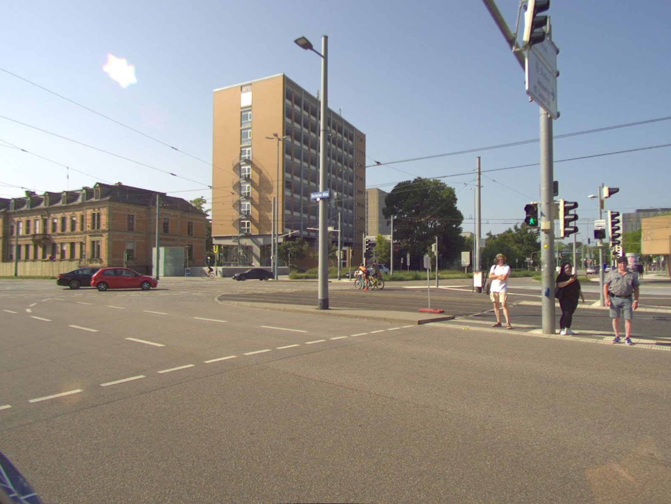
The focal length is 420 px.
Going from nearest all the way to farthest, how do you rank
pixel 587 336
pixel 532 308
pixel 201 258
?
pixel 587 336
pixel 532 308
pixel 201 258

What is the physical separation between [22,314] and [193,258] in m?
65.7

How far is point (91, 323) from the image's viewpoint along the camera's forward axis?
10519 millimetres

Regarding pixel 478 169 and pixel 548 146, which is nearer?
pixel 548 146

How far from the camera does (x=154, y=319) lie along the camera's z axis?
11.6 metres

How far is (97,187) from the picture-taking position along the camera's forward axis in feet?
205

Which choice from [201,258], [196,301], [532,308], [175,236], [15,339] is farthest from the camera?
[201,258]

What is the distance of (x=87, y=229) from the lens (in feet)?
207

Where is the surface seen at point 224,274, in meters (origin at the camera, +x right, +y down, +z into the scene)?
(-15.65, 3.16, 58.81)

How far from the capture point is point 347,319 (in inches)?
465

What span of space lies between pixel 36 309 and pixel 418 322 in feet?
43.1

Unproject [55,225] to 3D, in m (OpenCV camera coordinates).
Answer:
(-46.17, -4.22, 68.10)

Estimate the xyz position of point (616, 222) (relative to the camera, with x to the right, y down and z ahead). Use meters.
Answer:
(10.92, -1.12, 16.51)

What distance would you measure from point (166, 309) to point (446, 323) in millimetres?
9860

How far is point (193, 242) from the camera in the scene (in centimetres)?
7613

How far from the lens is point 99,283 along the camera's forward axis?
1006 inches

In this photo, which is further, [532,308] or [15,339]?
[532,308]

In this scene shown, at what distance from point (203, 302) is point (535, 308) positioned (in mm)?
13799

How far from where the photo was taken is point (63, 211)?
67083mm

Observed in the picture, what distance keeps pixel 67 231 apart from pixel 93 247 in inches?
320

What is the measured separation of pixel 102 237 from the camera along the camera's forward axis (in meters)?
61.4

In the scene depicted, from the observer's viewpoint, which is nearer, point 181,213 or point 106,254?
point 106,254

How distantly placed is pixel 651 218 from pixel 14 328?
2607 inches
